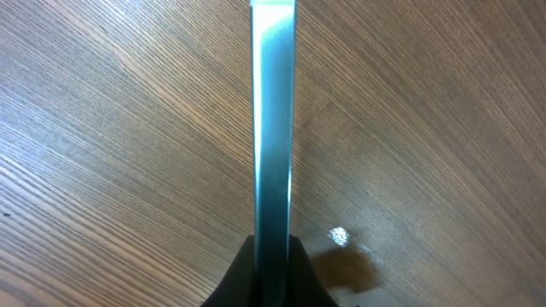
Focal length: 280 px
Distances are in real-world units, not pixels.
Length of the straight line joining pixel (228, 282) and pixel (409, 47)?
Approx. 27.6 centimetres.
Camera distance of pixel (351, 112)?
Approx. 27.1 centimetres.
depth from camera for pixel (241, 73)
Approx. 24.6 centimetres.
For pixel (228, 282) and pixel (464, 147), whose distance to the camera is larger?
Pixel (464, 147).
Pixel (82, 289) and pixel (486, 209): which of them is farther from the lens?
Pixel (486, 209).
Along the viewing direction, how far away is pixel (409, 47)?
Approx. 26.2 centimetres.
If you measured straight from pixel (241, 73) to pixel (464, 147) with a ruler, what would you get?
Approx. 25.2 centimetres.
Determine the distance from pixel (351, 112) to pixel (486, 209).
Approx. 21.6 centimetres.
